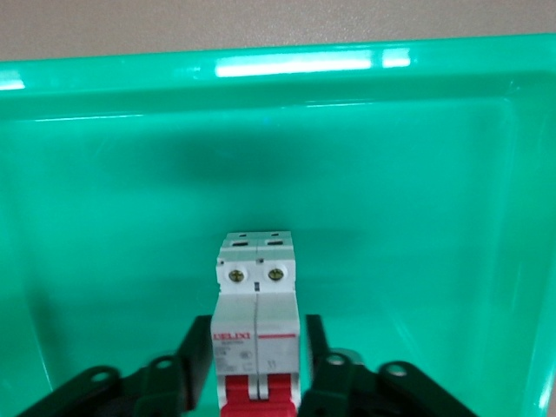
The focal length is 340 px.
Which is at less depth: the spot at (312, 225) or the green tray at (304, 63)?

green tray at (304, 63)

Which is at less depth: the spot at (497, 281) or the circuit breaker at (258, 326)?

circuit breaker at (258, 326)

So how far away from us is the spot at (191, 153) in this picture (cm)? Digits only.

17.7

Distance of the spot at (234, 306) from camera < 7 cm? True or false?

false

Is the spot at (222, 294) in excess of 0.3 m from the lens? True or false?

false

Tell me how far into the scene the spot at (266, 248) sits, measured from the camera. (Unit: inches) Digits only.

6.5

